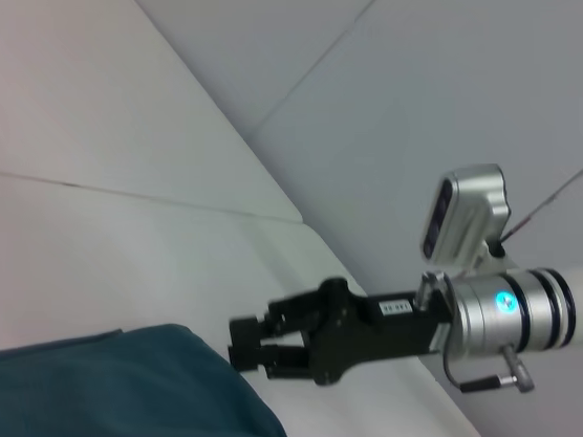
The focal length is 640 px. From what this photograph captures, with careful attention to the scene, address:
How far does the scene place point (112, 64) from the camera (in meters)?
0.828

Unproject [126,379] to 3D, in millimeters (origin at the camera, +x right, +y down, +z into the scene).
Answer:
(-105, 103, 405)

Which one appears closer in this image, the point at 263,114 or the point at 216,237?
the point at 216,237

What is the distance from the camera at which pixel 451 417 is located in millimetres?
803

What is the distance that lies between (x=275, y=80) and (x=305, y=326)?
25.38 inches

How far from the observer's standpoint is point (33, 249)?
17.30 inches

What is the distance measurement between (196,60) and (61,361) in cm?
81.3

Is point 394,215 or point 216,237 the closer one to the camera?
point 216,237

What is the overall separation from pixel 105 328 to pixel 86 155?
0.218 m

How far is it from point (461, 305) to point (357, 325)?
80 mm

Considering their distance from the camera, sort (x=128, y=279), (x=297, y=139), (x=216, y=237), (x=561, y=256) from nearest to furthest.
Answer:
(x=128, y=279) < (x=216, y=237) < (x=561, y=256) < (x=297, y=139)

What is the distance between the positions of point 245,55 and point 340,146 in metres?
0.234

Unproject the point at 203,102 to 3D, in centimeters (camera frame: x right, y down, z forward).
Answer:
(-14.0, -18.7, 102.1)

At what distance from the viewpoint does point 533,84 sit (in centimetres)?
86.1

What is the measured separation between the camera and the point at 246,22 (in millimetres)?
1061

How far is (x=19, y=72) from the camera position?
61.8 centimetres

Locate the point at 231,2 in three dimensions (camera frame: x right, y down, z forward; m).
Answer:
(-0.101, -0.362, 1.073)

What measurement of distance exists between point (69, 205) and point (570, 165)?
0.630 metres

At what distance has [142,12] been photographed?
1132 mm

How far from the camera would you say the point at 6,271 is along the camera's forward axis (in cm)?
40.5

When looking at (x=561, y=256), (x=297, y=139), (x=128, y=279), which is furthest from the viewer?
(x=297, y=139)

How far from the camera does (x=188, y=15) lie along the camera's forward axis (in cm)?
111.2

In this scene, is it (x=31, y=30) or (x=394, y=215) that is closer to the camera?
(x=31, y=30)
